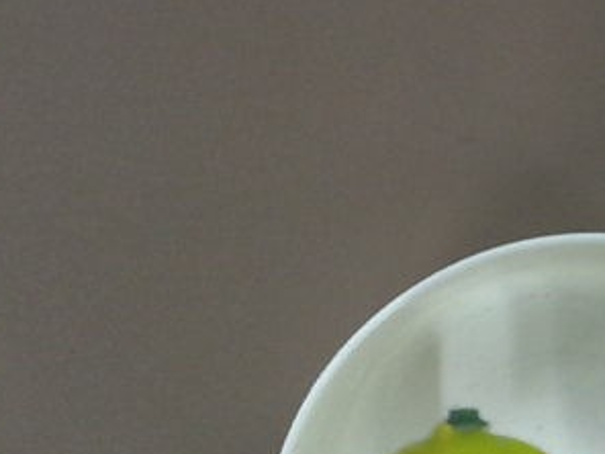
<question>What's the distance from my viewpoint to the point at (187, 21) in inches?</question>
<answer>approximately 8.9 in</answer>
<question>Measure the straight-line distance from the point at (540, 234) to the point at (240, 401). [inches]</question>
<answer>approximately 3.2 in</answer>
<question>From this vantage point, how far off is the point at (444, 13) in inches?</question>
<answer>approximately 8.6 in</answer>
<question>how far away is the point at (187, 21) from the point at (493, 346)
[inches]</question>
<answer>approximately 4.1 in</answer>
<question>What's the camera depth reading for the point at (338, 256) in inches?</question>
<answer>approximately 8.8 in</answer>
